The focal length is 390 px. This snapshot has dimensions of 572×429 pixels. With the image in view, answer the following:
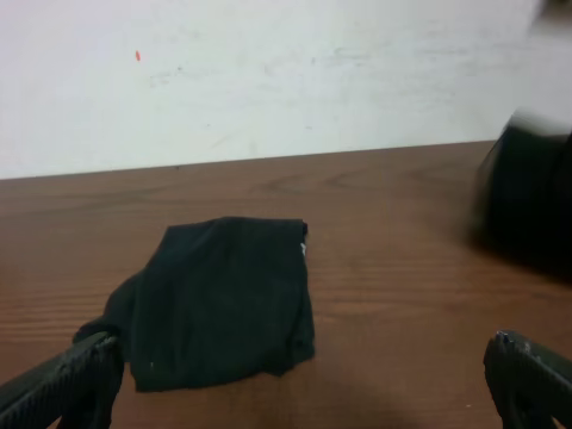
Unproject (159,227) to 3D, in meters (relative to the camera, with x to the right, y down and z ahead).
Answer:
(-0.149, 0.015, 0.464)

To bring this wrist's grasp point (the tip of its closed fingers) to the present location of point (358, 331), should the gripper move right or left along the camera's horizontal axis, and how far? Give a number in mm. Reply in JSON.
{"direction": "right", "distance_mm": 53}

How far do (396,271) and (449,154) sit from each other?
0.288 metres

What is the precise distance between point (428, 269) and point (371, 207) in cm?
12.2

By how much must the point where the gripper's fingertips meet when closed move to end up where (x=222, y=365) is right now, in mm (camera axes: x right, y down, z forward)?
(-48, 71, 175)

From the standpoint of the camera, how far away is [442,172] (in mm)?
518

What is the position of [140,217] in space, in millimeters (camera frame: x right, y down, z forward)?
(-180, 4, 487)

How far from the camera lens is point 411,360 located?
0.903ft

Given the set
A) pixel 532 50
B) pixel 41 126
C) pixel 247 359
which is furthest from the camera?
pixel 41 126

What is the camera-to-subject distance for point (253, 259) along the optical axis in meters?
0.349

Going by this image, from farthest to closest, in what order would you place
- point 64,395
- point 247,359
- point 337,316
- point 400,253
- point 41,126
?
point 41,126, point 400,253, point 337,316, point 247,359, point 64,395

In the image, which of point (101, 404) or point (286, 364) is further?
point (286, 364)

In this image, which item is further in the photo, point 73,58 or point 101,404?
point 73,58

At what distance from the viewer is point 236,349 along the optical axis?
27.5 cm

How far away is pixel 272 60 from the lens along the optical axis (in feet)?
1.738

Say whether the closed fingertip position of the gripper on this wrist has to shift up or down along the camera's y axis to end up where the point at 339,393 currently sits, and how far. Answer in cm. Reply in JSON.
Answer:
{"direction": "down", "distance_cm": 8.8}

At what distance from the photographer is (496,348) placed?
88 millimetres

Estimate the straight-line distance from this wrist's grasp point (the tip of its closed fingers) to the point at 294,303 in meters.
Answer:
0.213

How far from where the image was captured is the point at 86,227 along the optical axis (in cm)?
47.9

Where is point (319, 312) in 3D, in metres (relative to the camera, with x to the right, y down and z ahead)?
(0.029, 0.082, 0.324)

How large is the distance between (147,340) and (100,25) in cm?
42.8

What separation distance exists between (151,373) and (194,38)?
423mm

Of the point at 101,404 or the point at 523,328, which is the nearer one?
the point at 101,404

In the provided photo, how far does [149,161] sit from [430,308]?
470mm

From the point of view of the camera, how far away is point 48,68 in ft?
1.760

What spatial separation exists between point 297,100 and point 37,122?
378mm

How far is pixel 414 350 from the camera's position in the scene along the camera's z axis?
0.925 feet
